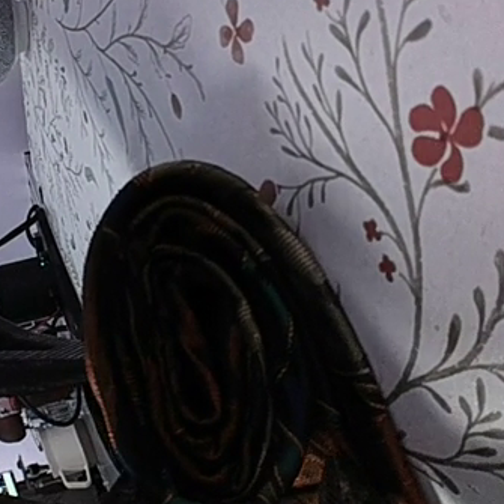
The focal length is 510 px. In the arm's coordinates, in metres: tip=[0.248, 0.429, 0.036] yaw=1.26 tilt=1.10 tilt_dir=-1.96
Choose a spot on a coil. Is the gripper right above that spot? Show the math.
Coil: at (200, 349)
Going straight down, the gripper lands at: (239, 474)
Gap right in the image ≈ -0.018 m
Gap up in the image ≈ 0.020 m
Image right, in the arm's axes = (cos(yaw), sin(yaw)) = (cos(1.26), sin(1.26)) = (0.306, 0.952)
Image up, in the arm's axes = (-sin(yaw), cos(yaw)) = (-0.952, 0.306)
Move = gap right × image right + gap up × image up = -0.018 × (0.306, 0.952) + 0.020 × (-0.952, 0.306) = (-0.025, -0.011) m
Target = tip + move = (0.248, 0.429) + (-0.025, -0.011) = (0.223, 0.418) m
Distance to move = √((-0.025)² + (-0.011)²) = 0.027 m
Lined up (within 0.02 m)? 0.027 ≥ 0.02, so no
